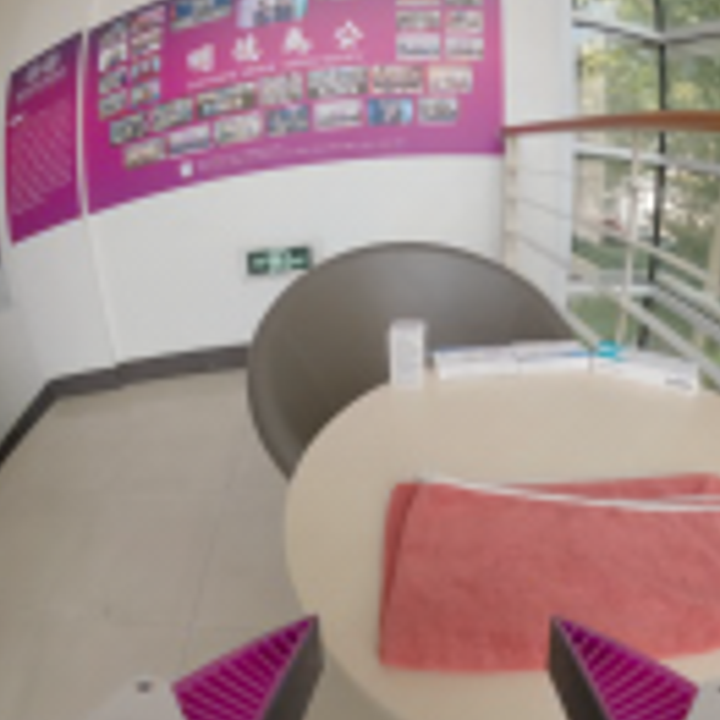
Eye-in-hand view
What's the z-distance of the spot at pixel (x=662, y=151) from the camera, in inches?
The spot at pixel (x=662, y=151) sits about 84.4in away.

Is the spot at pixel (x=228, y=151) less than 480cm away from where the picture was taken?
yes

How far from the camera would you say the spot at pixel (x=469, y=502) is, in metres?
It's about 0.370m away.

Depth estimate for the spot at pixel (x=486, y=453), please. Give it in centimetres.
I'd say 46.8cm.

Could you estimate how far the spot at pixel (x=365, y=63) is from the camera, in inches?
Depth: 79.1in.

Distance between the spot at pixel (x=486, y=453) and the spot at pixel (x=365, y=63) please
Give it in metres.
approx 2.193m

